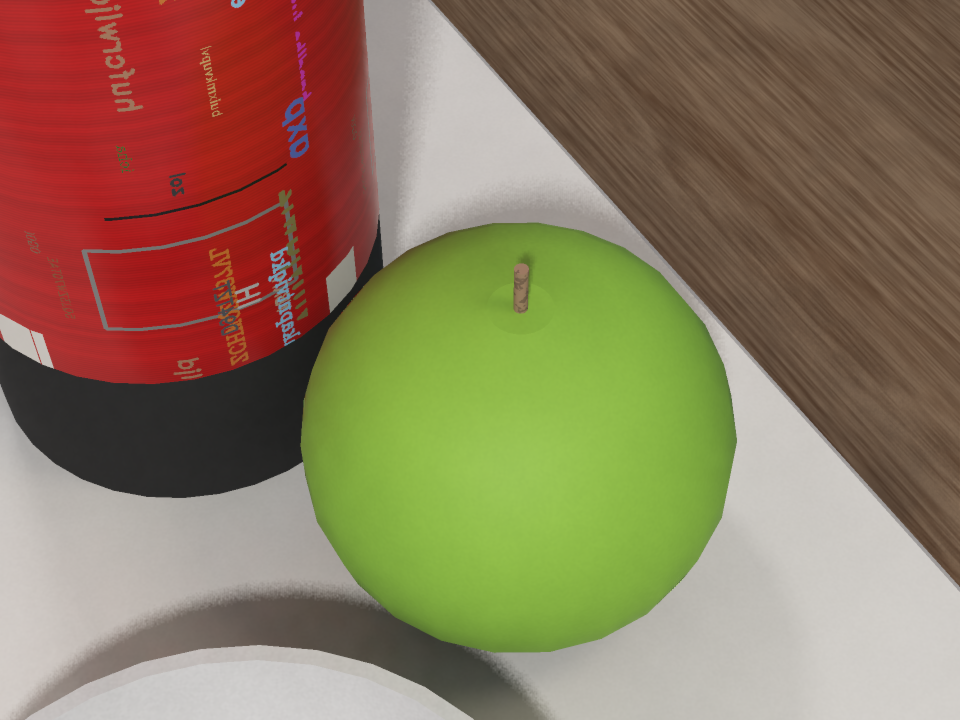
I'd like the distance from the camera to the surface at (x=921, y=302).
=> approximately 160.8 centimetres
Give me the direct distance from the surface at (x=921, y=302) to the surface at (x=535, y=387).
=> approximately 139.5 centimetres
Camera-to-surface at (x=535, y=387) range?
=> approximately 27.9 centimetres
